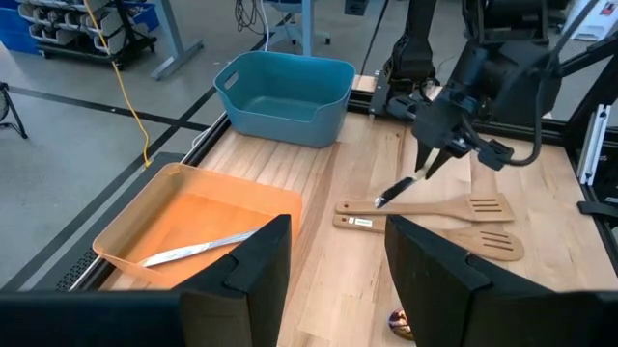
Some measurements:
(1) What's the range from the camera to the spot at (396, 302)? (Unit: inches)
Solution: around 17.1 in
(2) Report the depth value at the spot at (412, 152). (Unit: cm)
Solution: around 65.7 cm
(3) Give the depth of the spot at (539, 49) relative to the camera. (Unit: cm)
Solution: around 31.8 cm
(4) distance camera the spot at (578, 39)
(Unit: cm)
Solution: around 315.4 cm
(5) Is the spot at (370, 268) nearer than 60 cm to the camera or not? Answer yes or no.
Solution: yes
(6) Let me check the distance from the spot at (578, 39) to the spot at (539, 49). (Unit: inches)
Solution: around 156.8 in
